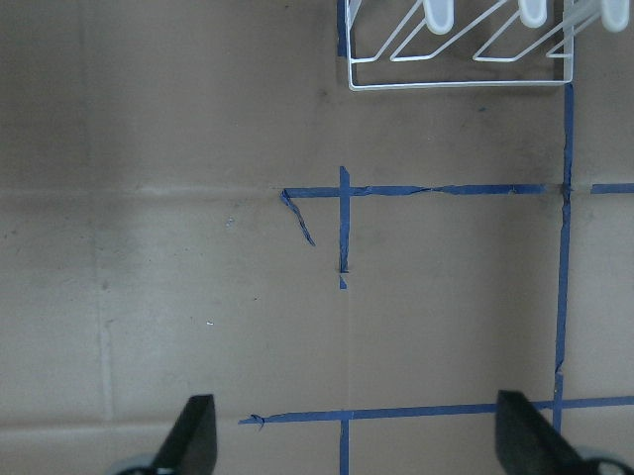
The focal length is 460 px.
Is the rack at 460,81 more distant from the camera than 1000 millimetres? No
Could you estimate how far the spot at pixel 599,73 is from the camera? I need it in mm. 483 millimetres
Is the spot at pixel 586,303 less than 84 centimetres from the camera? Yes
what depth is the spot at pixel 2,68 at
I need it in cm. 44.0 centimetres
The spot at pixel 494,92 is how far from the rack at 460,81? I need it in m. 0.039 metres
